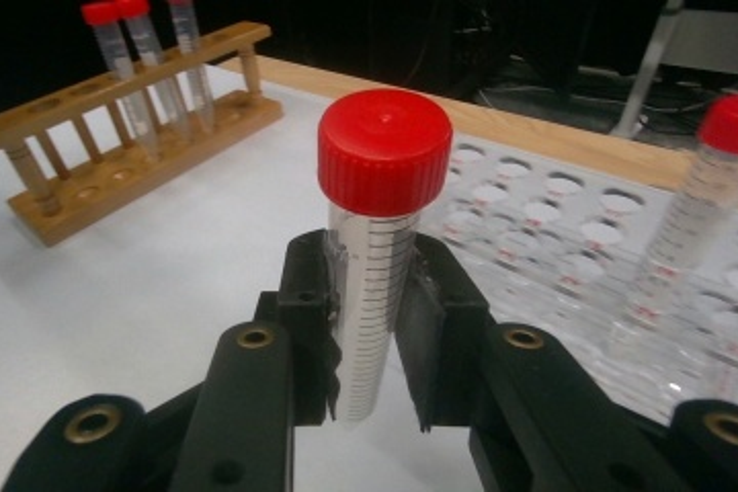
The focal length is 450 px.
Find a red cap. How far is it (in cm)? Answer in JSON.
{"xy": [384, 132], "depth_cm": 5.5}
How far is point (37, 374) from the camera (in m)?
0.24
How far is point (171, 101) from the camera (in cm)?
36.0
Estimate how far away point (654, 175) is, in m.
0.35
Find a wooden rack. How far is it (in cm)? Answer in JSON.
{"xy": [70, 199], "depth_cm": 33.6}
